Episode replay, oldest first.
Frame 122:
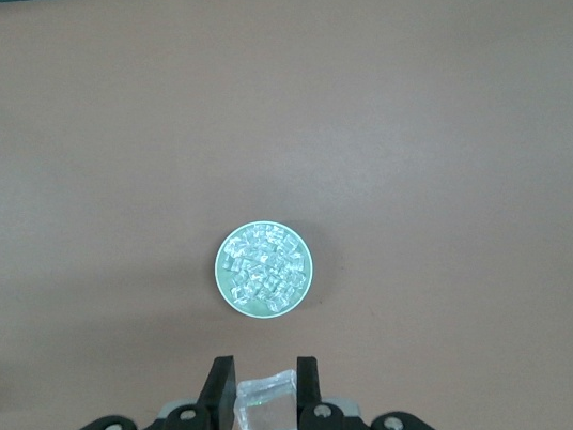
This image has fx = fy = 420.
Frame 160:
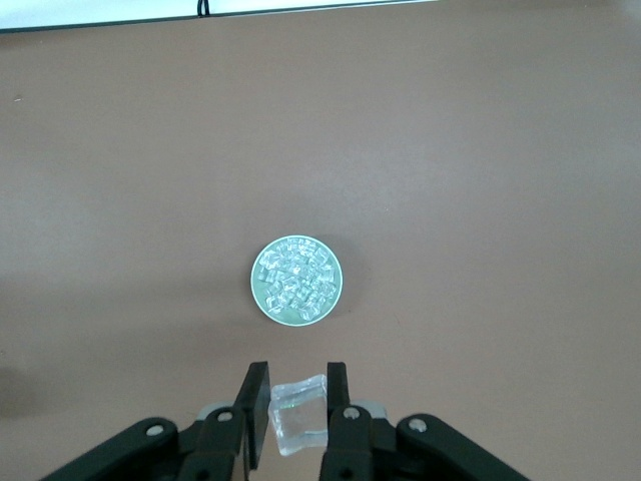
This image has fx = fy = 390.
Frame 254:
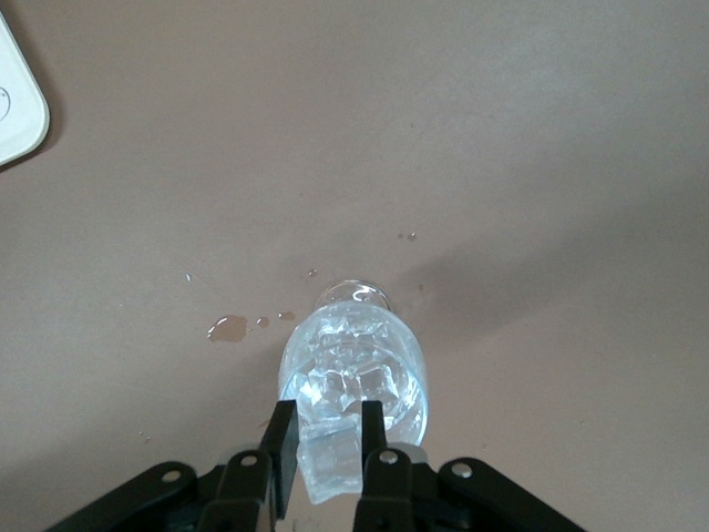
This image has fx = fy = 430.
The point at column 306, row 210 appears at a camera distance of thirty-seven centimetres.
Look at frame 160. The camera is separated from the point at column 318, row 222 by sixty-two centimetres.
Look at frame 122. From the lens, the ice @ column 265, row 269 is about fifty-nine centimetres away.
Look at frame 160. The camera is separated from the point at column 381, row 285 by sixty-two centimetres.
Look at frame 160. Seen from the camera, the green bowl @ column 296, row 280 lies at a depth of fifty-nine centimetres.
